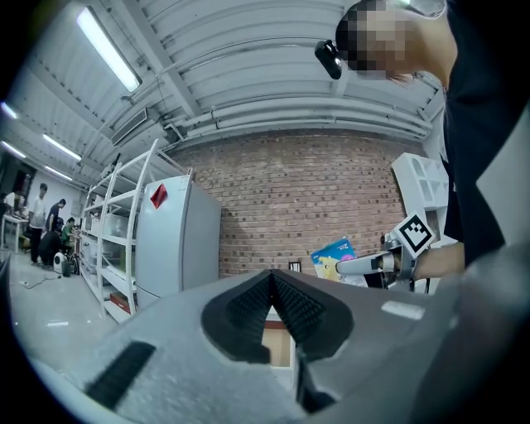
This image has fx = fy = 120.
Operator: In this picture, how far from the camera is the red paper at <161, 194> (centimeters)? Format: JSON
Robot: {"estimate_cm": 72.3}
